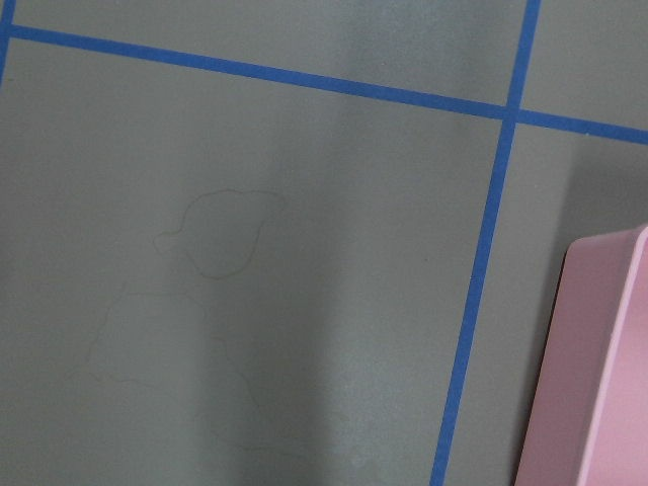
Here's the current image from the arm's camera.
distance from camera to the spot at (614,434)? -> roughly 13.4 inches
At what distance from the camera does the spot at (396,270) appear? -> roughly 13.8 inches
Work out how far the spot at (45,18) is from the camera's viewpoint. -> roughly 14.5 inches
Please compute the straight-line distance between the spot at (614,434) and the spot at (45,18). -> roughly 21.1 inches
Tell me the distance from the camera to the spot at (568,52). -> roughly 13.4 inches
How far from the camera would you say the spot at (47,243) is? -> roughly 14.6 inches
